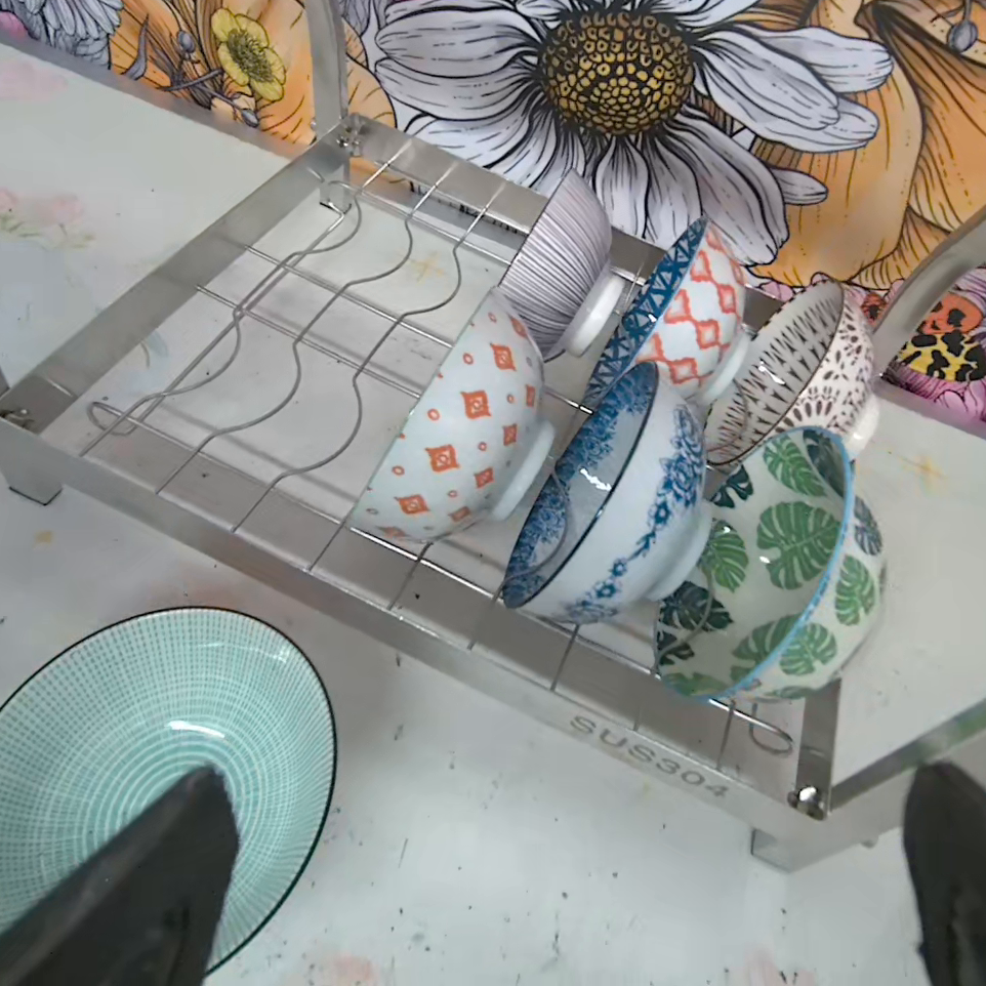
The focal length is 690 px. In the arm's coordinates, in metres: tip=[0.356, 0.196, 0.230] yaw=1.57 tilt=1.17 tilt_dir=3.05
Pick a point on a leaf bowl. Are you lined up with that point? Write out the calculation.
Leaf bowl: at (777, 585)
Where the gripper would land, going straight down: (440, 950)
Offset right in the image ≈ 0.144 m
Offset up in the image ≈ 0.131 m
Image right, in the arm's axes = (cos(yaw), sin(yaw)) = (cos(1.57), sin(1.57)) = (0.001, 1.000)
Image up, in the arm's axes = (-sin(yaw), cos(yaw)) = (-1.000, 0.001)
Move = offset right × image right + offset up × image up = 0.144 × (0.001, 1.000) + 0.131 × (-1.000, 0.001) = (-0.131, 0.144) m
New position = tip + move = (0.356, 0.196) + (-0.131, 0.144) = (0.225, 0.340) m
Distance to move = √((-0.131)² + 0.144²) = 0.195 m
Lined up (within 0.02 m)? 0.195 ≥ 0.02, so no
